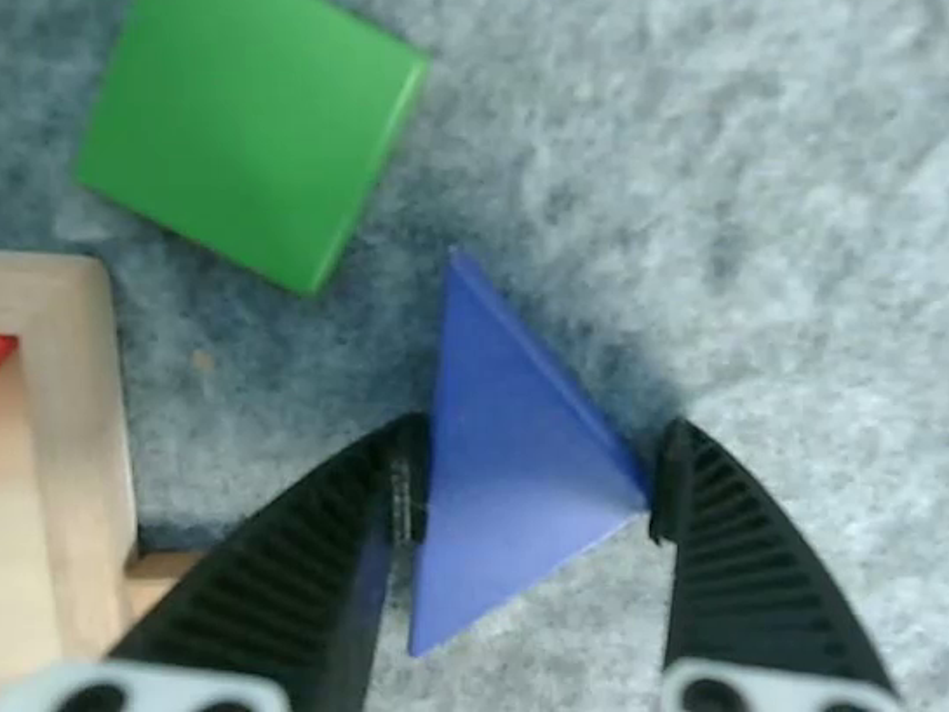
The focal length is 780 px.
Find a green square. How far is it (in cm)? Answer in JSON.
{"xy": [251, 101], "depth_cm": 9.8}
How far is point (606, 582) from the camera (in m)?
0.128
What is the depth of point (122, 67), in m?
0.097
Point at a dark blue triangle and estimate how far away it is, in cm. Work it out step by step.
Pixel: (514, 462)
Opposite edges: (430, 453), (648, 477)
Span in the image = sqrt((648 - 430)**2 + (477 - 453)**2) = 219 px
Real span ~ 3.1 cm
Distance = focal length * real span / span in the image = 780 * 3.1 / 219 = 11.0 cm
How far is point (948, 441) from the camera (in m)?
0.118
